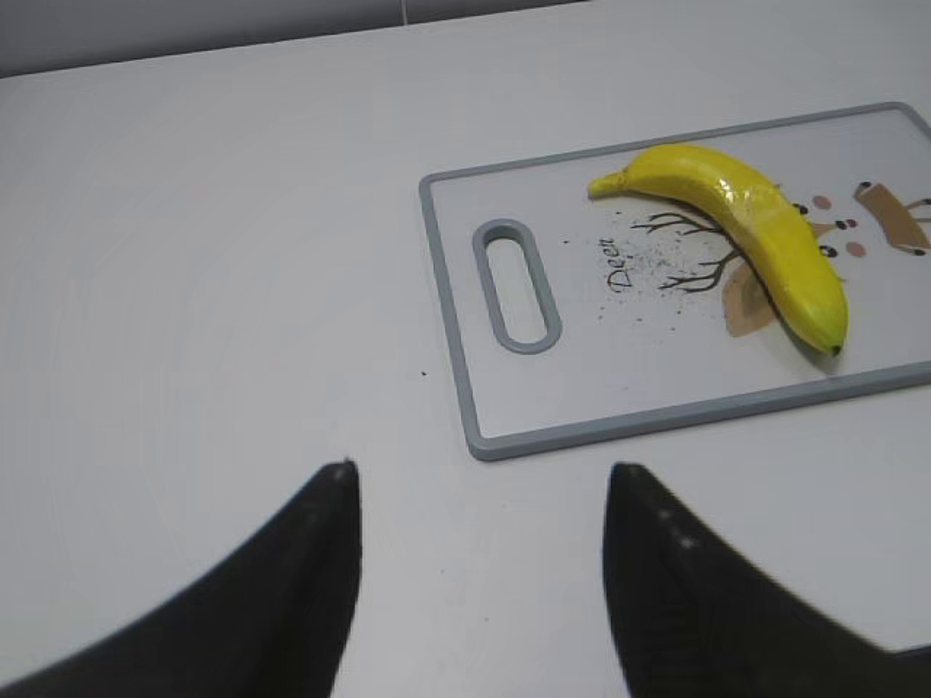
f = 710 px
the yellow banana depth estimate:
41.1 cm.
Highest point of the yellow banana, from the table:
3.6 cm.
